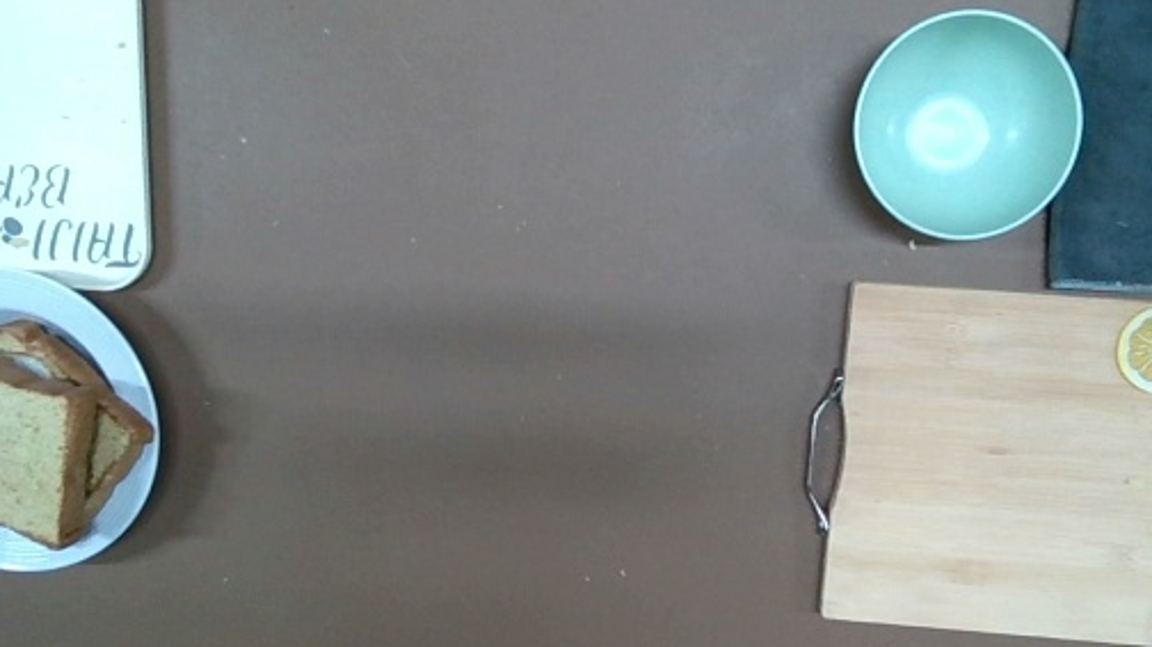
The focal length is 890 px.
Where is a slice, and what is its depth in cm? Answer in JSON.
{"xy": [10, 428], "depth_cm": 57.4}
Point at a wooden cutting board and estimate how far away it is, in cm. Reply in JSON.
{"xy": [1016, 490], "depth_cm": 59.6}
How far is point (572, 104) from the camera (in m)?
0.585
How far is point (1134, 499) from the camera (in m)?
0.592
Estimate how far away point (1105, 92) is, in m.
0.559
